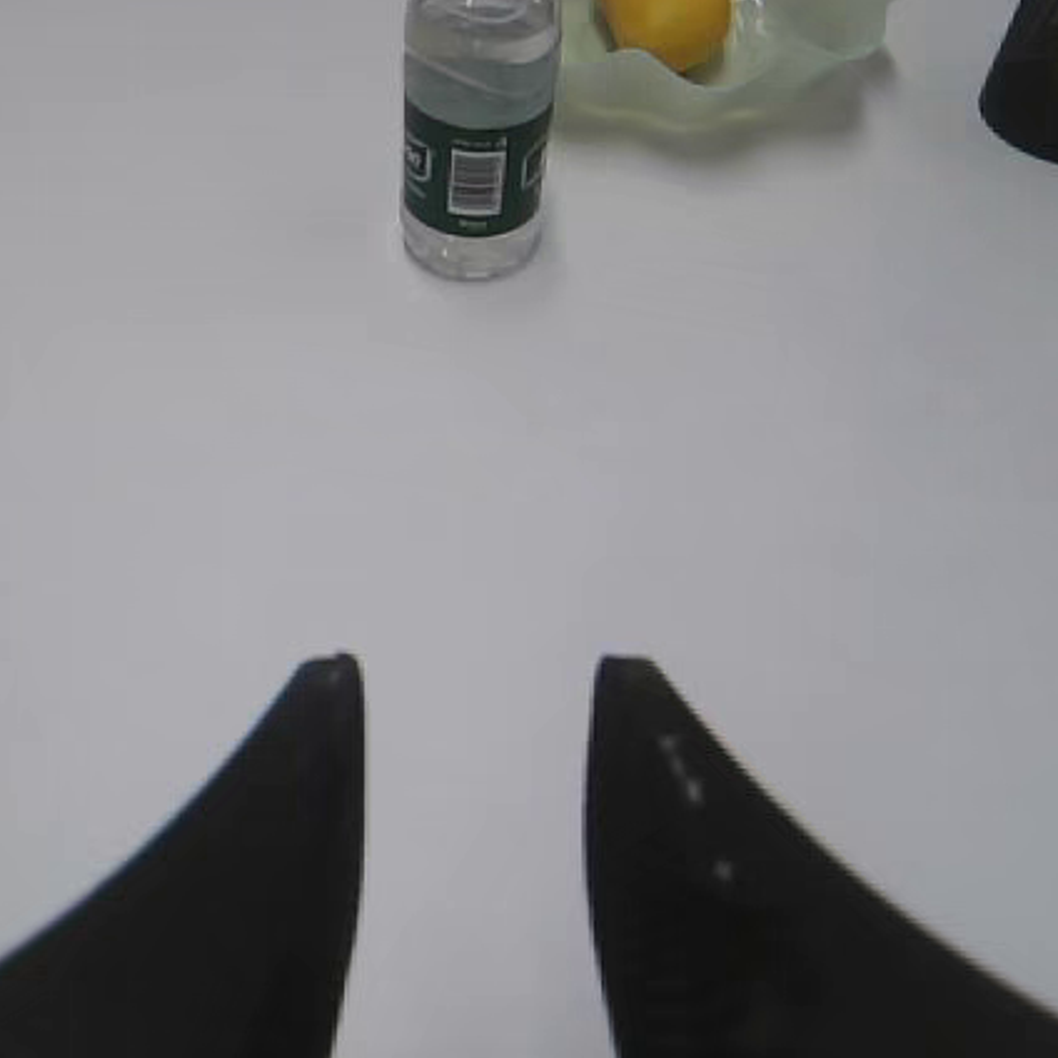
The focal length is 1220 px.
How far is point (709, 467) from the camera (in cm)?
44.4
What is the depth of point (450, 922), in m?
0.33
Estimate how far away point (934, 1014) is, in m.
0.07
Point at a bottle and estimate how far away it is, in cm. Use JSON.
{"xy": [482, 31], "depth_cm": 43.3}
